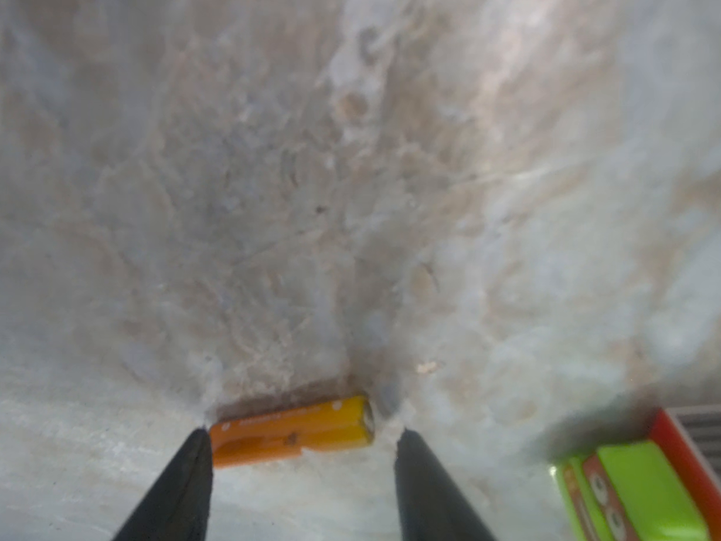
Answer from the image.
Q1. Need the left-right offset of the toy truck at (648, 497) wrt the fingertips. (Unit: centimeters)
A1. 8 cm right.

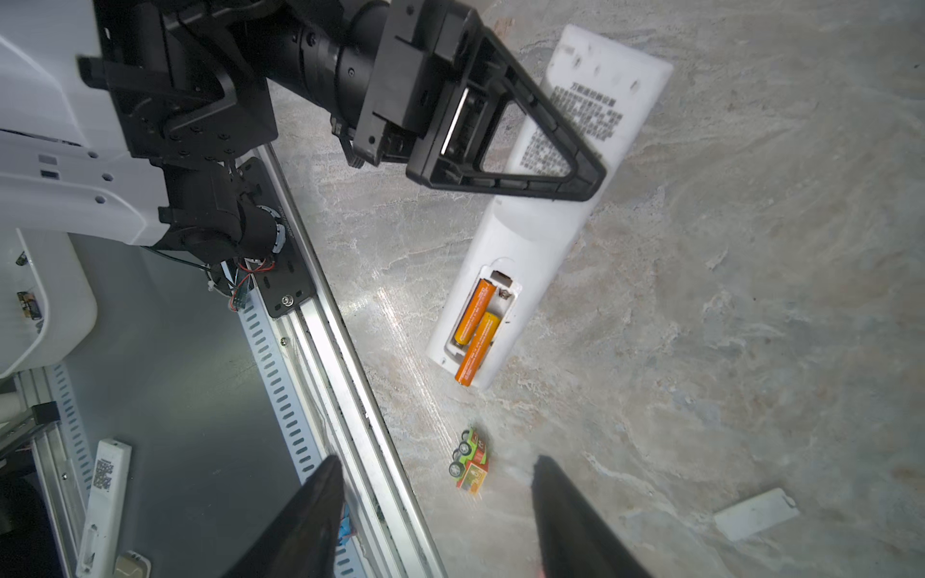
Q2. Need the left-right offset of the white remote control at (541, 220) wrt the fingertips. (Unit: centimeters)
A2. 5 cm right.

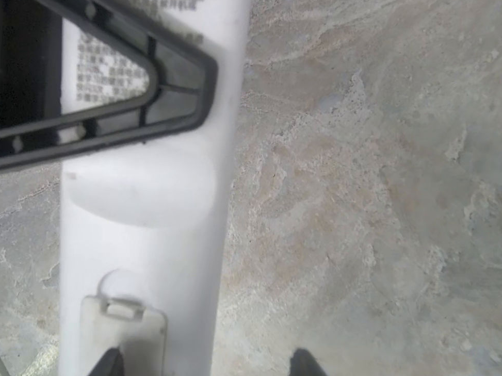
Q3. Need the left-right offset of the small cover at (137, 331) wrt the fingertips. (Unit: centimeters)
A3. 2 cm left.

